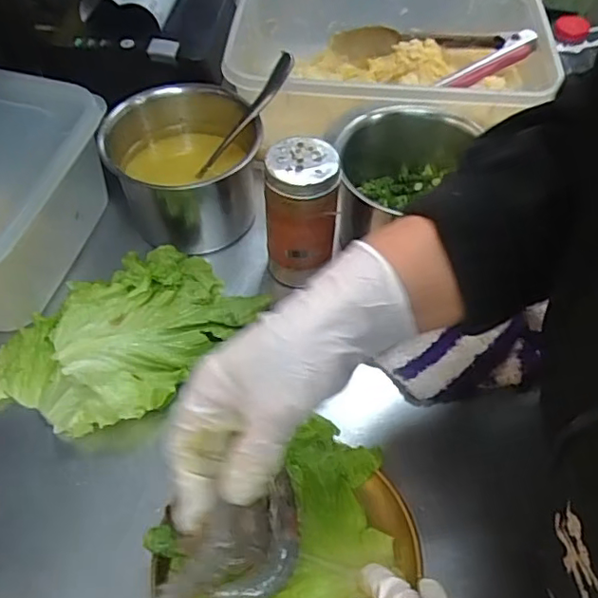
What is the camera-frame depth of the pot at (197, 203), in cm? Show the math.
Edges: (189, 84), (190, 254)
Actual size parallel to the image plane ≈ 15.9 cm
Size in pixels = √((190 − 189)² + (254 − 84)²) = 170 px
Focal length ≈ 580 px
Depth = focal length × actual size ÷ size in pixels = 580 × 15.9 ÷ 170 = 54.2 cm
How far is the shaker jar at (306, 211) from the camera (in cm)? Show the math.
Edges: (301, 136), (301, 287)
Actual size parallel to the image plane ≈ 12.4 cm
Size in pixels = 287 − 136 = 151 px
Depth = focal length × actual size ÷ size in pixels = 580 × 12.4 ÷ 151 = 47.6 cm
